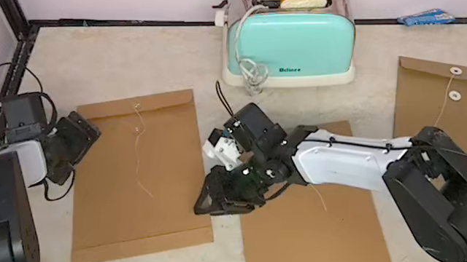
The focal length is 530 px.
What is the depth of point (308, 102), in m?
1.09
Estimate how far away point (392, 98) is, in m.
1.10
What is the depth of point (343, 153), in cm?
65.7
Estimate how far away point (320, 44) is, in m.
1.02
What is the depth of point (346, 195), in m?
0.95
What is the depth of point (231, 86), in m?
1.12
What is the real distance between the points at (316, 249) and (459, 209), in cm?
39.0
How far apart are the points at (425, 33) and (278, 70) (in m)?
0.39
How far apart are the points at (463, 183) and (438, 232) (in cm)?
6.6
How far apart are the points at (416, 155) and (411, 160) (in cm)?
1.0
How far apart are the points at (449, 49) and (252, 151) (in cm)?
62.8
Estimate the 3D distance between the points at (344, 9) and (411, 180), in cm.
53.8
